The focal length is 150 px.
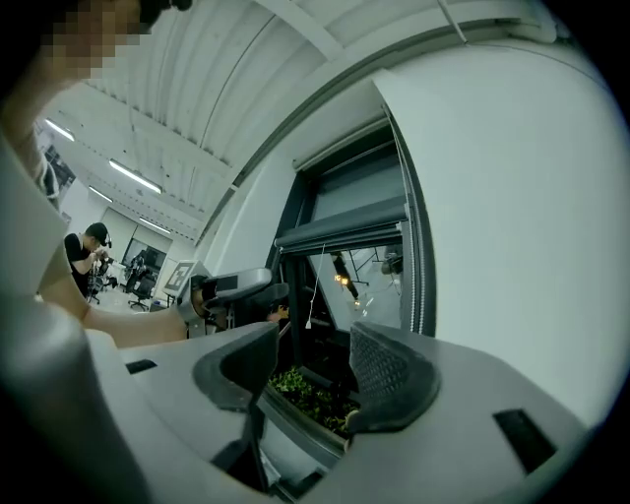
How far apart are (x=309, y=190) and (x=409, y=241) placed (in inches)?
38.15

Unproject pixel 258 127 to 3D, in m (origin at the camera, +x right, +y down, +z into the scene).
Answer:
(-0.493, -1.137, 1.128)

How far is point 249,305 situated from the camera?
21.2cm

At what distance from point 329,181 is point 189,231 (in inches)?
209.08

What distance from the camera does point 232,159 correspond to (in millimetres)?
1531

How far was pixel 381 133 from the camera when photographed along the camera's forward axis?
0.714m

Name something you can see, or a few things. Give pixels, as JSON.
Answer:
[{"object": "bead chain", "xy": [421, 285]}]

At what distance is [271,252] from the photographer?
86.7 cm

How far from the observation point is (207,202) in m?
2.490

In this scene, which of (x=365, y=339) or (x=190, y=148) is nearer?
(x=365, y=339)

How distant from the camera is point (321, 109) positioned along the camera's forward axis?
70.7 cm

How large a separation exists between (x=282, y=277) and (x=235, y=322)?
0.694m

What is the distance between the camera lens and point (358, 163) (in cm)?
95.2

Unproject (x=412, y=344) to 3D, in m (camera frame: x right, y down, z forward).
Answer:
(0.053, 0.050, 0.061)

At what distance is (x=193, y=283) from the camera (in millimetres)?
185

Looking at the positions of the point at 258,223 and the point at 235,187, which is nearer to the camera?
the point at 258,223

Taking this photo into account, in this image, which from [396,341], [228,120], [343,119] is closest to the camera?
[396,341]

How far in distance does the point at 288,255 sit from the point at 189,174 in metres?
2.348
